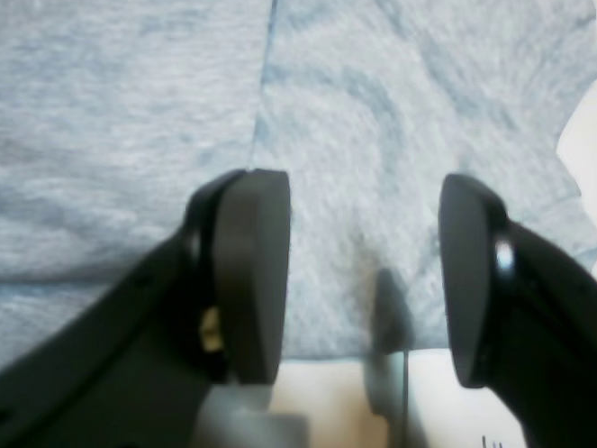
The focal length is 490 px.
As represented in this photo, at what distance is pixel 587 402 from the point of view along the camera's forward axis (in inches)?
2.40

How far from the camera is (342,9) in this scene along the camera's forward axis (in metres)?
0.187

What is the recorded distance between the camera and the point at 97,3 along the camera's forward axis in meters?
0.174

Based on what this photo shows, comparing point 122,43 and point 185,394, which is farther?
point 122,43

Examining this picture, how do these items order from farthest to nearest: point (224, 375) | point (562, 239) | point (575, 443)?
point (562, 239)
point (224, 375)
point (575, 443)

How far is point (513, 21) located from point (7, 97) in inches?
7.11

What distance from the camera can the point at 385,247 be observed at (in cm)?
17.3

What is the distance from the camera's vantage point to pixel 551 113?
187 millimetres

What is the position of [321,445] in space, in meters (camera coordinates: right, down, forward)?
(0.009, 0.078, 0.171)

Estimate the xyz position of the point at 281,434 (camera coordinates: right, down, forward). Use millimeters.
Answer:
(-5, 74, 171)

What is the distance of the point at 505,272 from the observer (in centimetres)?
8.0

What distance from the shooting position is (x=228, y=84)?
17.5 centimetres

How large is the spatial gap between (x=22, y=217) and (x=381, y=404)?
129mm

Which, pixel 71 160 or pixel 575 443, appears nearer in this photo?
pixel 575 443

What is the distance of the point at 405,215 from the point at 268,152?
0.176 feet

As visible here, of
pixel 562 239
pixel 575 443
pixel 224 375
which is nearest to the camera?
pixel 575 443

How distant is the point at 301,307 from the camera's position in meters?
0.170

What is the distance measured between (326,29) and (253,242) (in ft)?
0.411

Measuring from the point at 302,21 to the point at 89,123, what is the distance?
3.23 inches

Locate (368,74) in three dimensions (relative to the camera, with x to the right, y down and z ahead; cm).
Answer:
(2.7, -5.5, 18.4)

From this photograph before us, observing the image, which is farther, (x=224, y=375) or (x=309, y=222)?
(x=309, y=222)

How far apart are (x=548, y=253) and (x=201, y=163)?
124 mm

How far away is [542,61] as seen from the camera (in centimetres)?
18.8
